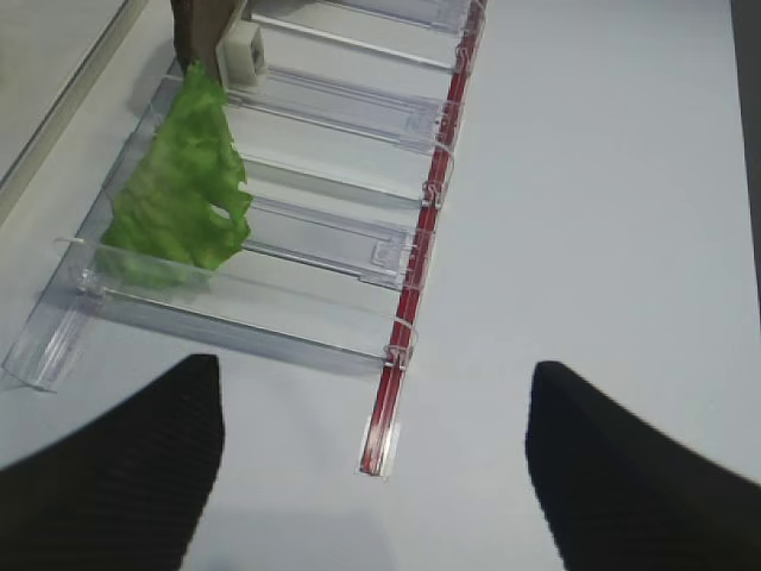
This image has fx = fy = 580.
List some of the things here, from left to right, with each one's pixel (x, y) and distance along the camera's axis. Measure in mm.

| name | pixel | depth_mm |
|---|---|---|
| green lettuce leaf | [183, 202] | 276 |
| white plastic block | [244, 62] | 355 |
| clear acrylic rack | [346, 142] | 374 |

